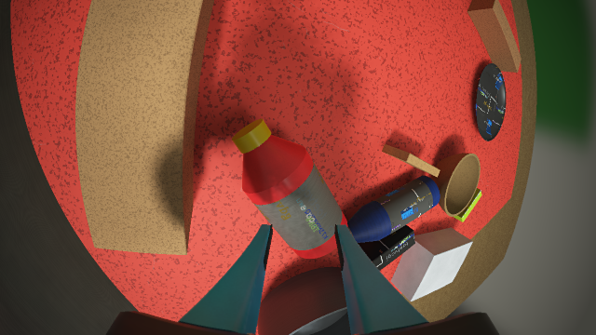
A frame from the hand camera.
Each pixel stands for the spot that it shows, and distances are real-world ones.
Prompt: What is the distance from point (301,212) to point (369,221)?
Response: roughly 10.6 centimetres

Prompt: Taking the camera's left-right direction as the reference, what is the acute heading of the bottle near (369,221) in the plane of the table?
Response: roughly 15°

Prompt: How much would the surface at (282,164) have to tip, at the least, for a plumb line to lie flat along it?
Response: roughly 51°

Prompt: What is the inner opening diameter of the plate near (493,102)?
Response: roughly 14.6 centimetres

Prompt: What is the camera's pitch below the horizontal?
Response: roughly 64°

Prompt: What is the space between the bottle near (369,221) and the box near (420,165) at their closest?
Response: roughly 0.9 centimetres

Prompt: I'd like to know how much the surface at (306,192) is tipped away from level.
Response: roughly 19°

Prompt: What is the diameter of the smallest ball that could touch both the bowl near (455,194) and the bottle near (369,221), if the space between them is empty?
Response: roughly 1.3 centimetres

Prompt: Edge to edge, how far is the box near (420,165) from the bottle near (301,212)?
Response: roughly 8.7 centimetres

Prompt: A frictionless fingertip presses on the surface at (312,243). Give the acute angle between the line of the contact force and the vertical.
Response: roughly 20°

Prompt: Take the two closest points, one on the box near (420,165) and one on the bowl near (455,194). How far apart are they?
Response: roughly 3.0 centimetres

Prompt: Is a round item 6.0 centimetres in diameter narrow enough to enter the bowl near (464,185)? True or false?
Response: true

